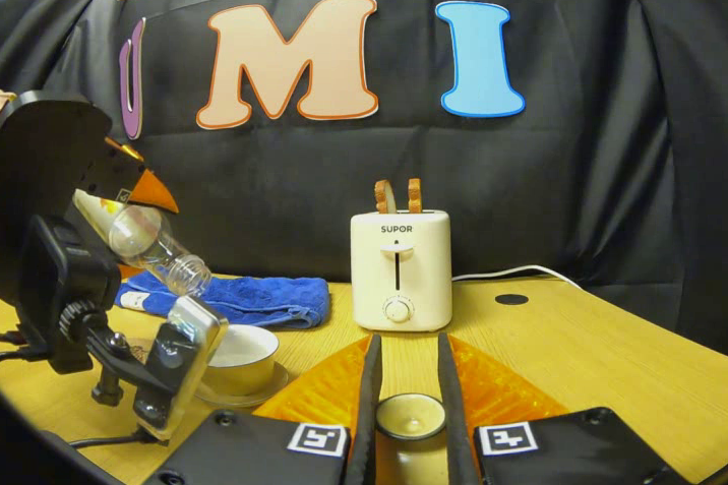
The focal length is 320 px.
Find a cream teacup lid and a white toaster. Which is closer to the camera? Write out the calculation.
Cream teacup lid: at (411, 420), depth ≈ 9.2 cm
White toaster: at (402, 270), depth ≈ 38.7 cm
Compare the depths: 9.2 < 38.7
Closer: cream teacup lid
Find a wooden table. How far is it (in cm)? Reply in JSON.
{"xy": [625, 362], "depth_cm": 24.6}
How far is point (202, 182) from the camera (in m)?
0.596
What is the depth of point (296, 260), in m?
0.644
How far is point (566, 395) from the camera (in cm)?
21.5
